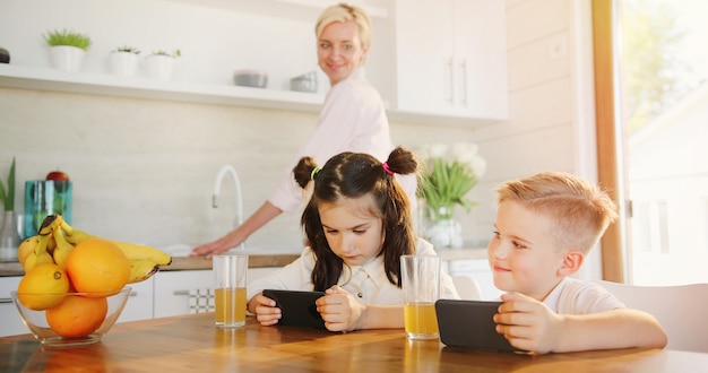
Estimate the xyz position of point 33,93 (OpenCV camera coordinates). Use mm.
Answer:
(-1258, -366, 2744)

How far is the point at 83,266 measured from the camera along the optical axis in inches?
41.1

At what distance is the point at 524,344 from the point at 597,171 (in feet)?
7.84

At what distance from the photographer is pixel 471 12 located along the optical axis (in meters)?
3.50

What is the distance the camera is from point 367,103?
7.80 feet

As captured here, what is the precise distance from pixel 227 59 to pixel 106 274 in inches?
87.8

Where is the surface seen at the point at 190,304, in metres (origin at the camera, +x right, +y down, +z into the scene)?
(-0.55, 0.39, 2.33)

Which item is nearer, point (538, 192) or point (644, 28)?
point (538, 192)

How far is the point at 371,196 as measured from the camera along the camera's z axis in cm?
160

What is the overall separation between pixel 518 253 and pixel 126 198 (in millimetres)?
2103

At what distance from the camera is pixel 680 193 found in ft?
9.34

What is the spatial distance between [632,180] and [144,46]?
2180 mm

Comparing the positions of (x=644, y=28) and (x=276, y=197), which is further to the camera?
(x=644, y=28)

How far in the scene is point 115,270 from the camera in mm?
1068

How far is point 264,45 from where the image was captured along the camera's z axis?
325 centimetres

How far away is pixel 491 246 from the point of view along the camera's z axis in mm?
1249

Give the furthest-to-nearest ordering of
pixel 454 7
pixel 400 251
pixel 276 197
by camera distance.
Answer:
1. pixel 454 7
2. pixel 276 197
3. pixel 400 251

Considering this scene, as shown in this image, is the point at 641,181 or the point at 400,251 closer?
the point at 400,251

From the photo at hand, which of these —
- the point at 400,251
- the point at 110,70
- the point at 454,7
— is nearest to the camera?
the point at 400,251

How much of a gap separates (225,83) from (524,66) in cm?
147

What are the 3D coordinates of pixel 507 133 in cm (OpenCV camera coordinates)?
(78, -27, 356)

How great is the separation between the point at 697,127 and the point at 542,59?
0.85 meters

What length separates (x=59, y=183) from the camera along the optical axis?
8.66 ft
